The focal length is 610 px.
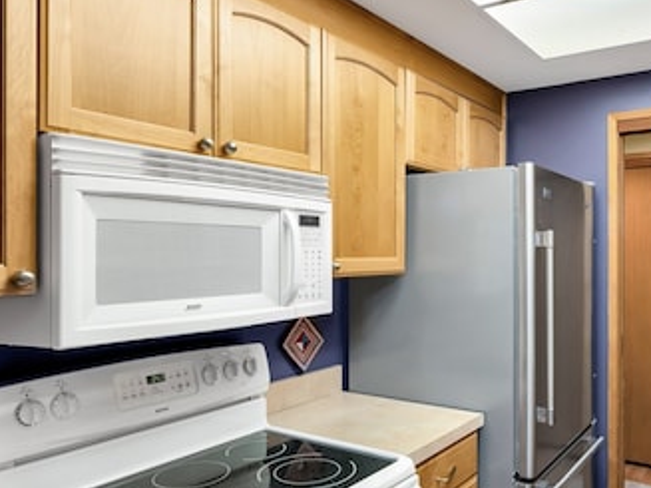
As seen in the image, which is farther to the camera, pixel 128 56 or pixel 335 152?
pixel 335 152

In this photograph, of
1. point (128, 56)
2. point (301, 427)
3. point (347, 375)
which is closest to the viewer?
point (128, 56)

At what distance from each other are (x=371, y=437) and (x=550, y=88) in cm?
187

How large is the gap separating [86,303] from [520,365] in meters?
1.32

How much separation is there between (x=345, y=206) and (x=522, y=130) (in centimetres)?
137

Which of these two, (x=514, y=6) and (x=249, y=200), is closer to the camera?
(x=249, y=200)

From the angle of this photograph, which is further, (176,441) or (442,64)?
(442,64)

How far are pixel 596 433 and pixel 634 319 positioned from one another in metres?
1.37

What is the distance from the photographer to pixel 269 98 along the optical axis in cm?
167

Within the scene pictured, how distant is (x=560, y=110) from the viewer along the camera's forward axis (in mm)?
2735

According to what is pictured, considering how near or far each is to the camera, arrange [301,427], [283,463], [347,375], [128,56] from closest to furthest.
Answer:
[128,56] → [283,463] → [301,427] → [347,375]

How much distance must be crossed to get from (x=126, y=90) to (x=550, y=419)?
1.64 m

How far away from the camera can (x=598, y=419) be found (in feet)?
8.38

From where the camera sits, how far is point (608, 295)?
255 cm

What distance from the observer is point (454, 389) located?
2079 millimetres

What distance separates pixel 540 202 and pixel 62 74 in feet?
4.64

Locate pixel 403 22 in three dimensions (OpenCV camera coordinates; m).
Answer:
(0.28, -0.76, 2.10)

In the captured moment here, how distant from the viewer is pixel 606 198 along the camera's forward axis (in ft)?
8.44

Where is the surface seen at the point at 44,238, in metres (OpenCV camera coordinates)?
(-0.50, -0.01, 1.23)

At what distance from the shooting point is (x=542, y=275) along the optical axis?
6.47 feet

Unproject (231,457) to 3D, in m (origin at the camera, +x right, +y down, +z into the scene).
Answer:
(-0.24, 0.56, 1.69)

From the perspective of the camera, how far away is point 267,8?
167 cm

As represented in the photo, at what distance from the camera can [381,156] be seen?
6.72 ft
